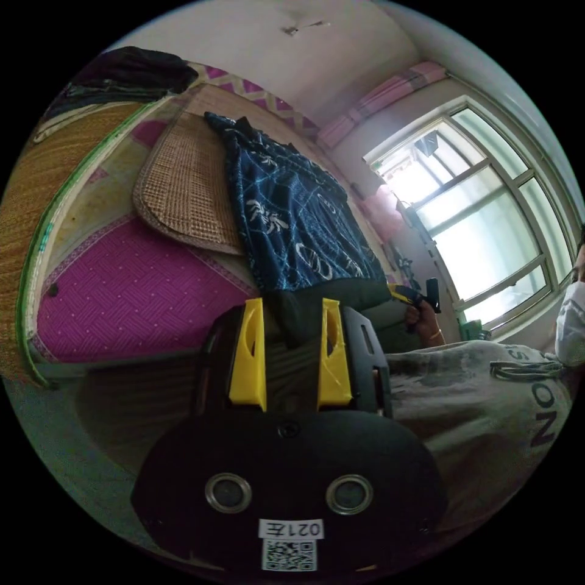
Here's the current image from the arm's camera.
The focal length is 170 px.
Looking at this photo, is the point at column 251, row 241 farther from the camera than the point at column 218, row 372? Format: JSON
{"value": true}

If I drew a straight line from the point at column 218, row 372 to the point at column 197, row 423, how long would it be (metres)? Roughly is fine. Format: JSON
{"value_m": 0.03}

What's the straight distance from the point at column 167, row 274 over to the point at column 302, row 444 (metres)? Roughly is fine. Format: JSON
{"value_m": 0.18}

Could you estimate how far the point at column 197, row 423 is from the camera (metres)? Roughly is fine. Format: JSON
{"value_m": 0.04}

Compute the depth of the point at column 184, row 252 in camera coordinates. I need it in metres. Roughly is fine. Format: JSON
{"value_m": 0.16}

